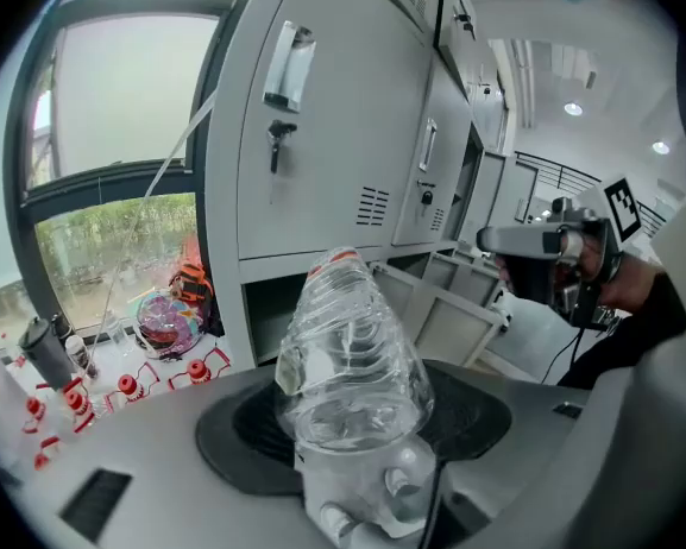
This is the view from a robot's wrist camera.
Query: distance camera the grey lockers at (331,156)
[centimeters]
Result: 20.4
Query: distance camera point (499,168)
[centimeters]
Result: 53.0
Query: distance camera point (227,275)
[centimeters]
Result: 18.8
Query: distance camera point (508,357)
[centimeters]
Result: 108.4
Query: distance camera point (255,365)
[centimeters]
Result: 27.1
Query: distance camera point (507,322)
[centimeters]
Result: 121.8
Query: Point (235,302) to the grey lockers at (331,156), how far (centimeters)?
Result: 21.9
